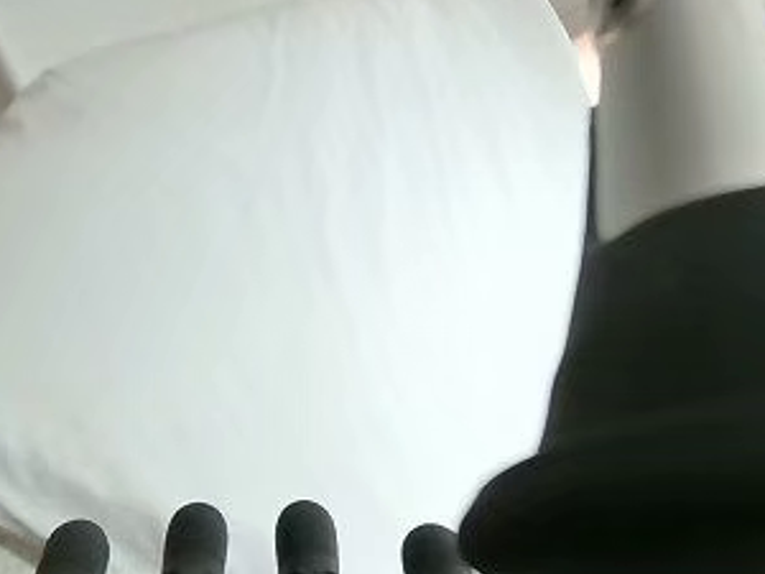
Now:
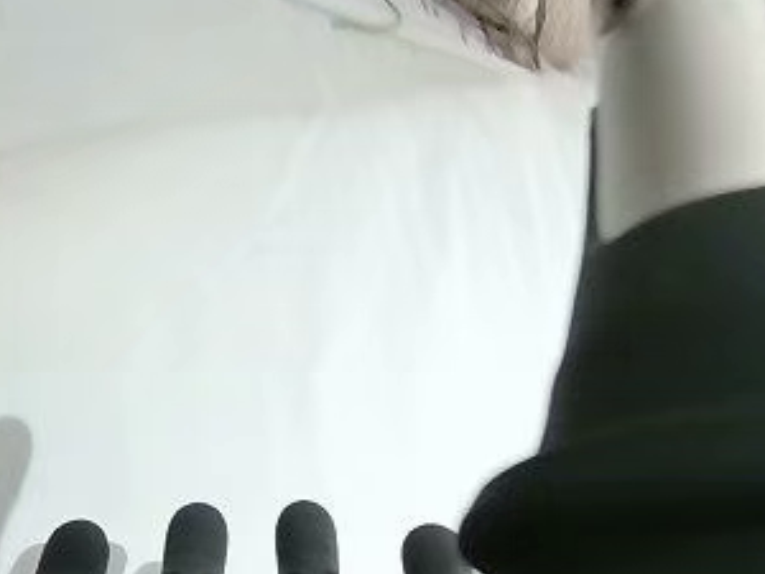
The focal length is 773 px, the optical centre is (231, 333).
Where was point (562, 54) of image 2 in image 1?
out of view
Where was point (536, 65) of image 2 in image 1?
out of view
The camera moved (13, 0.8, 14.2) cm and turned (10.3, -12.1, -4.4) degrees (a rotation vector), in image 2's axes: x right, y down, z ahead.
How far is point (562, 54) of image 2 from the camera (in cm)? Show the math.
Match in image 1: out of view, so can't triangulate
Depth by eye ≈ 135.4 cm
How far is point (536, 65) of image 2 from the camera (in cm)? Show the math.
Match in image 1: out of view, so can't triangulate
Depth by eye ≈ 131.8 cm
